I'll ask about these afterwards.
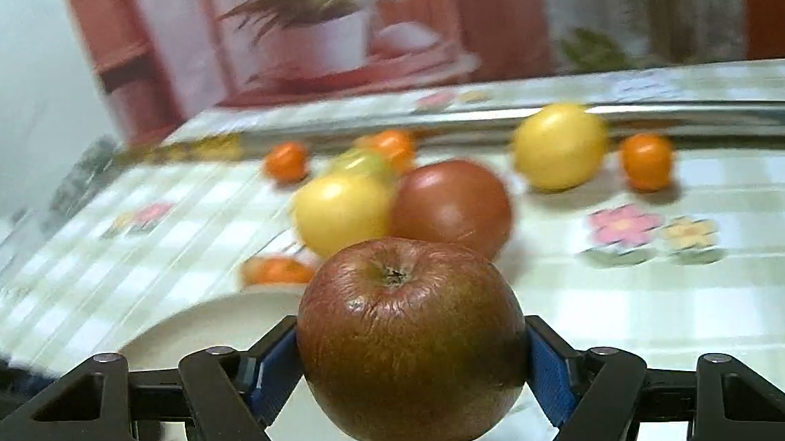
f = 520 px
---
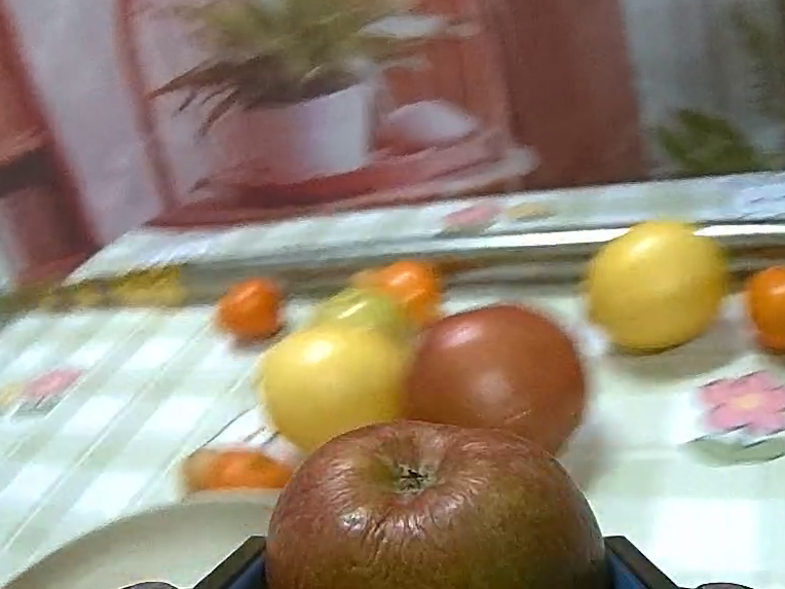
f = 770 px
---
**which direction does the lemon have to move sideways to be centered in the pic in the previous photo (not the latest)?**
Left

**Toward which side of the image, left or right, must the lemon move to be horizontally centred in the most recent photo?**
Left

